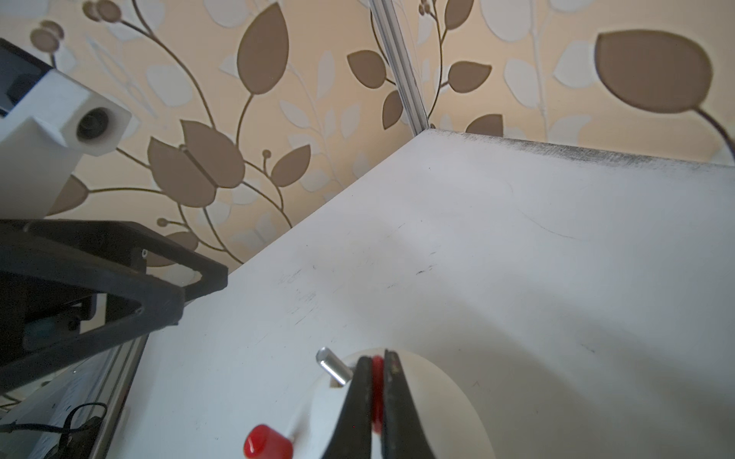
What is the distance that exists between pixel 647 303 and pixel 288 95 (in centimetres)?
59.2

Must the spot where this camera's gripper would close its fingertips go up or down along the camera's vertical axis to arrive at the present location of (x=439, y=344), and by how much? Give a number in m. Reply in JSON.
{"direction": "down", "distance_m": 0.055}

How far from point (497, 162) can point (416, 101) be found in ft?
1.01

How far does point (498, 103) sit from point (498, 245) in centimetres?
27.7

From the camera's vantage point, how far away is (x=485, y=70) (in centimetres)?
43.3

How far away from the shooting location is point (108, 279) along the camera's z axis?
111 millimetres

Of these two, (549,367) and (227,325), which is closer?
(549,367)

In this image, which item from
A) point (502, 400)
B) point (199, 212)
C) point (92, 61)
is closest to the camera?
point (502, 400)

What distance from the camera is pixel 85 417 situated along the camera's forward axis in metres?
0.36

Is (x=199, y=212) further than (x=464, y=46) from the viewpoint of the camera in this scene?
Yes

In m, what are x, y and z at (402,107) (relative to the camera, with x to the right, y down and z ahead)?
(0.073, -0.276, 0.653)

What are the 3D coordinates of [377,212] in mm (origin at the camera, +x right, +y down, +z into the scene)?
(8, -20, 450)

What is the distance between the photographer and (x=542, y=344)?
0.21 metres

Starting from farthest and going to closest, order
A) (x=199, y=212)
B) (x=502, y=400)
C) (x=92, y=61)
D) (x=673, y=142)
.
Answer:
1. (x=199, y=212)
2. (x=92, y=61)
3. (x=673, y=142)
4. (x=502, y=400)

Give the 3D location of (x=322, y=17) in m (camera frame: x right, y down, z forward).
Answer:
(-0.100, -0.383, 0.509)

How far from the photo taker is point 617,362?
181 mm

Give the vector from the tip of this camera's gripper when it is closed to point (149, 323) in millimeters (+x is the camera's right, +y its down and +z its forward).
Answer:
(-105, -8, 25)

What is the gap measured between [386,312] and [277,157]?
41.5cm

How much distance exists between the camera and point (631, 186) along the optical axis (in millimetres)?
274

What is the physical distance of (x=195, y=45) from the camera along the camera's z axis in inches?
17.27

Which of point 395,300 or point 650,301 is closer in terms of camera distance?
point 650,301

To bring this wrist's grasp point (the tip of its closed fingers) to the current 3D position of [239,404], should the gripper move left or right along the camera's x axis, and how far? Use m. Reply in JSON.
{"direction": "left", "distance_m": 0.153}

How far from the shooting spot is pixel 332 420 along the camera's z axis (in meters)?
0.07

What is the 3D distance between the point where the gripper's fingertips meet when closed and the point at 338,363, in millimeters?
20

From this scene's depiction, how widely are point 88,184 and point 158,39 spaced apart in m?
0.26

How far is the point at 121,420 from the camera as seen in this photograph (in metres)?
0.36

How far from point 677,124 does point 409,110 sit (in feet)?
1.54
